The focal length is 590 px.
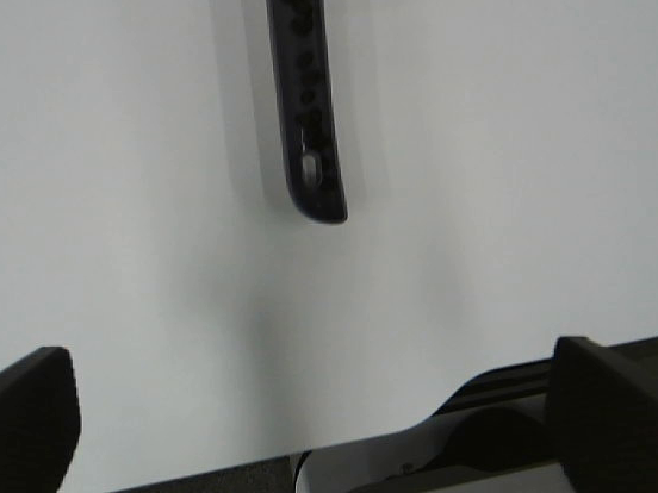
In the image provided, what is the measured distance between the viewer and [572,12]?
34.7 centimetres

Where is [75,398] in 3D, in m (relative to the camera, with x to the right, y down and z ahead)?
(-0.052, 0.031, 0.120)

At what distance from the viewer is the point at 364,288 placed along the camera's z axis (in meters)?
0.33

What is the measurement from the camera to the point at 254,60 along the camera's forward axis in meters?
0.32

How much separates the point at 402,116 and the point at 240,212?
10.7 centimetres

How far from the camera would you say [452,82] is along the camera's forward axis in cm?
33.7

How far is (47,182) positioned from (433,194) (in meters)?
0.21

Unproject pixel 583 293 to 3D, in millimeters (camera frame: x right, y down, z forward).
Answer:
(146, 27, 348)

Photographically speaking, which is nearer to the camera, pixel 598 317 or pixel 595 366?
pixel 595 366

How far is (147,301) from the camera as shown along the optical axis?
315mm

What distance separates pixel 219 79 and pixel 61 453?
0.809ft

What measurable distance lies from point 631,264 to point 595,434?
0.28 m

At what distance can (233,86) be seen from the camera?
32.1cm

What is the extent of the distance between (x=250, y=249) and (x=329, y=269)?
4.5cm

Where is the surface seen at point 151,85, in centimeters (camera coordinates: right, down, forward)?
(-9.6, -8.8, 31.5)

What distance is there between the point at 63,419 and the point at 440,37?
0.29 meters

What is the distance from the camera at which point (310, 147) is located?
1.052 feet

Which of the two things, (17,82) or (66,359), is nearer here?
(66,359)

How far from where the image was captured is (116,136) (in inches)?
12.32

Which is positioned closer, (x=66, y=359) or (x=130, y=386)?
(x=66, y=359)

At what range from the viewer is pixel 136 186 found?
12.37 inches
